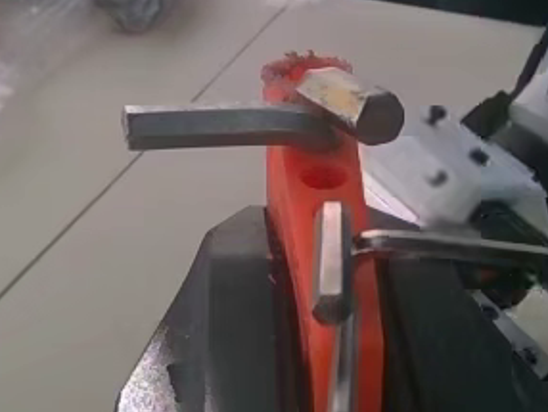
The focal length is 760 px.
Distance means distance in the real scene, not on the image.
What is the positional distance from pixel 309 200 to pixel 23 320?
277 mm

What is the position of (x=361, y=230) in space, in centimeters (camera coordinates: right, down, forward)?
(0.8, 0.2, 7.6)

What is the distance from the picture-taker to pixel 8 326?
1.062 feet

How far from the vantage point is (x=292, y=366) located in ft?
0.235

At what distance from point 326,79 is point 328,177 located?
0.035 feet

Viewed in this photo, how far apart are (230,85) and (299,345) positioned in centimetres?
46.7

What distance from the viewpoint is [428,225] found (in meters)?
0.227

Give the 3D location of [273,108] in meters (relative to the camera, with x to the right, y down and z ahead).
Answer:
(0.000, -0.010, 0.082)

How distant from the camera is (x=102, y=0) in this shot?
580 mm

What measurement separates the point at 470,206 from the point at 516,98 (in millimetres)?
79

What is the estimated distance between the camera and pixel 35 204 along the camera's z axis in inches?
15.67

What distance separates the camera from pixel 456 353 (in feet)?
0.220

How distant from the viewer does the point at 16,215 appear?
389 mm

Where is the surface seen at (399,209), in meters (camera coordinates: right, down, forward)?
(0.038, 0.001, 0.235)

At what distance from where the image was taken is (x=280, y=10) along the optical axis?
668 mm

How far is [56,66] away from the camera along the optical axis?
21.02 inches
